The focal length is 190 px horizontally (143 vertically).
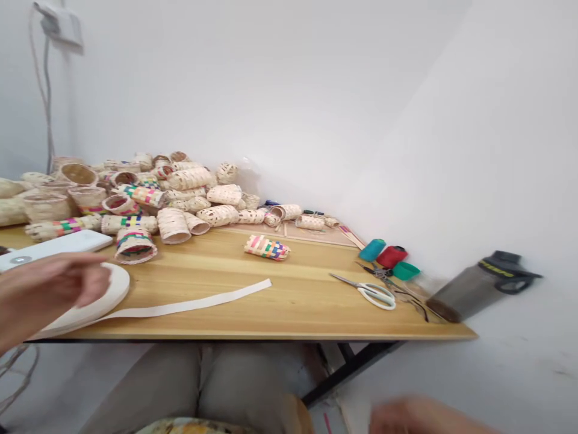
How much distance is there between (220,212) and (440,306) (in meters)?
0.67

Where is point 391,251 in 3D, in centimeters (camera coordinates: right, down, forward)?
(34.0, 15.2, 67.4)

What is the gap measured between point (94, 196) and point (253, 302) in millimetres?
469

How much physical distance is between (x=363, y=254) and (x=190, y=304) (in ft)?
1.91

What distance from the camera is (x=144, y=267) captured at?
0.36m

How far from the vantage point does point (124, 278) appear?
11.60 inches

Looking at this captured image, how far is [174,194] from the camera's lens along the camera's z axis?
21.83 inches

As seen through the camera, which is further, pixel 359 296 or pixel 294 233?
pixel 294 233

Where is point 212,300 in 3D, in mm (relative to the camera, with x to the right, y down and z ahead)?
(-137, 195, 325)

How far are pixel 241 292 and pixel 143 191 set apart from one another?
1.346 ft

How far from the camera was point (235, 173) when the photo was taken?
2.613 feet

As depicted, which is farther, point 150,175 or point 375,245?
point 375,245

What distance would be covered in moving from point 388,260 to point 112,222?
2.642ft

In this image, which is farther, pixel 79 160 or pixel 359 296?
pixel 79 160

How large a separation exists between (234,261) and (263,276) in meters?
0.09

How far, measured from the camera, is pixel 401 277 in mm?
624

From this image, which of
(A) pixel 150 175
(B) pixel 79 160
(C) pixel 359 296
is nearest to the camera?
(C) pixel 359 296

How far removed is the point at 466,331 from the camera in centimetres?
48.5

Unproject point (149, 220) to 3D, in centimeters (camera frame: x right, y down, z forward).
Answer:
(-35.1, 1.1, 44.7)

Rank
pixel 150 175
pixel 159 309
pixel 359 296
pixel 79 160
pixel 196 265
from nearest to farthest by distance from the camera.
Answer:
pixel 159 309, pixel 196 265, pixel 359 296, pixel 150 175, pixel 79 160

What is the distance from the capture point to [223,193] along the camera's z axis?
23.93 inches

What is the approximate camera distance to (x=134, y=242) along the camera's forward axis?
0.35 meters

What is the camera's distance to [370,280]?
21.99 inches
